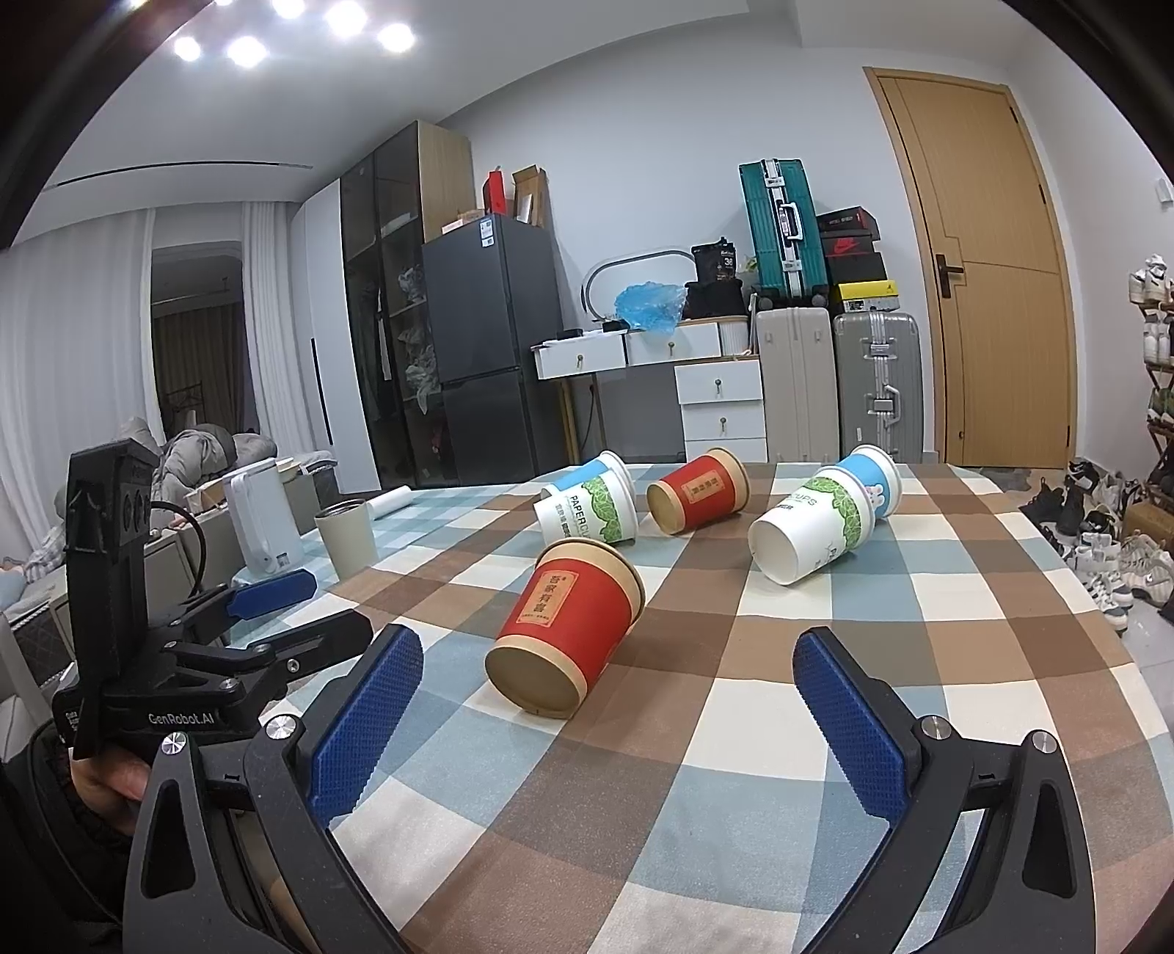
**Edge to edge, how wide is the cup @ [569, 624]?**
About 0.058 m, judging by the image.

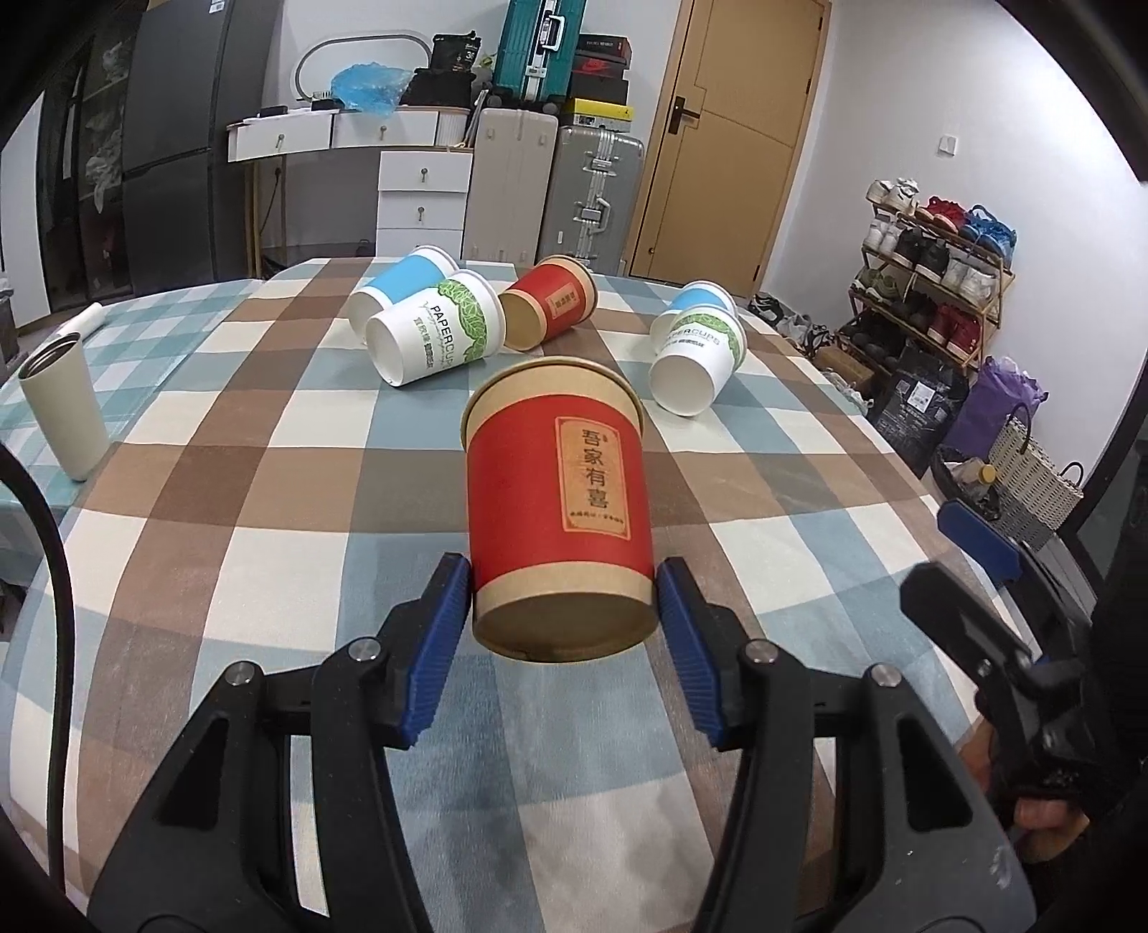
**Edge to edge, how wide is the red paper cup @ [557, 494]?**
About 0.055 m, judging by the image.

